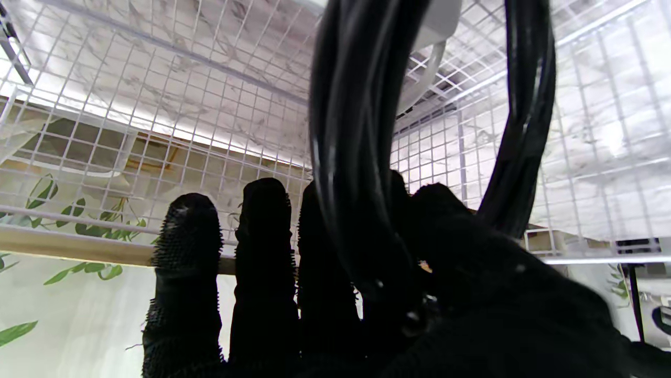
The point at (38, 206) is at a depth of 51 centimetres.
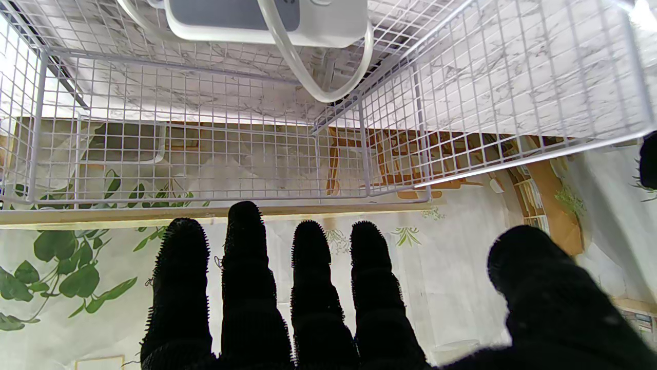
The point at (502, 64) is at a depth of 36 centimetres.
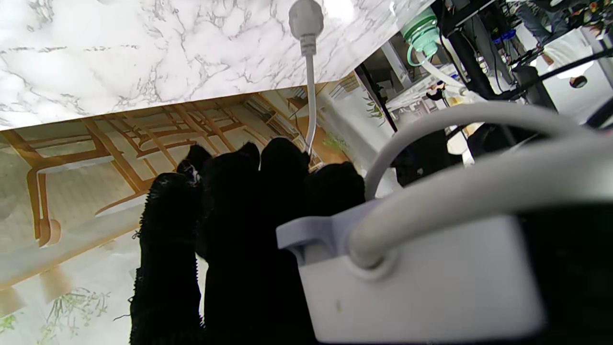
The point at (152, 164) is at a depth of 61 centimetres.
